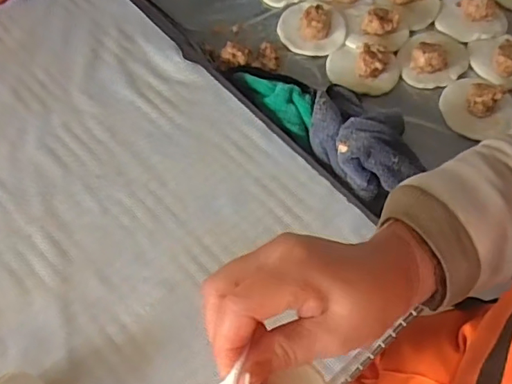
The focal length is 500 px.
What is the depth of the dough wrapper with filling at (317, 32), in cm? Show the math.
Endpoints: (276, 29), (346, 29)
Real size: about 9.0 cm
Apparent size = 346 - 276 = 70 px
Depth = focal length * real size / apparent size = 500 * 9.0 / 70 = 64.3 cm
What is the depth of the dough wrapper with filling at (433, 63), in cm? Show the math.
Endpoints: (397, 58), (469, 58)
Real size: about 8.8 cm
Apparent size = 469 - 397 = 72 px
Depth = focal length * real size / apparent size = 500 * 8.8 / 72 = 61.1 cm
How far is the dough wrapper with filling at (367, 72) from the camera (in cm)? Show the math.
Endpoints: (325, 69), (400, 69)
Real size: about 9.1 cm
Apparent size = 400 - 325 = 75 px
Depth = focal length * real size / apparent size = 500 * 9.1 / 75 = 60.7 cm
